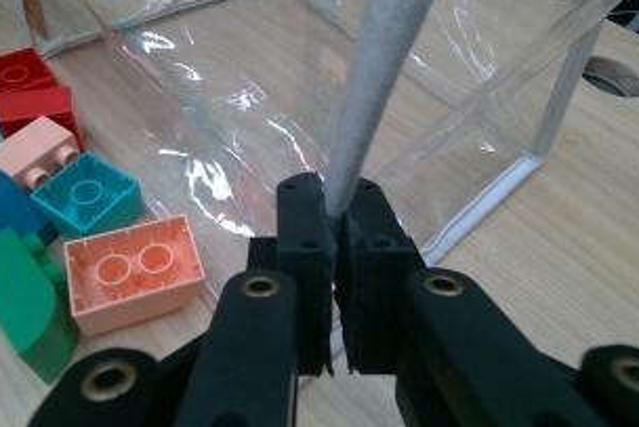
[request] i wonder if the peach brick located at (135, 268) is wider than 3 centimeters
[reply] yes
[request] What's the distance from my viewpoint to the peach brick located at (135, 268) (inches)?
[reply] approx. 7.1 inches
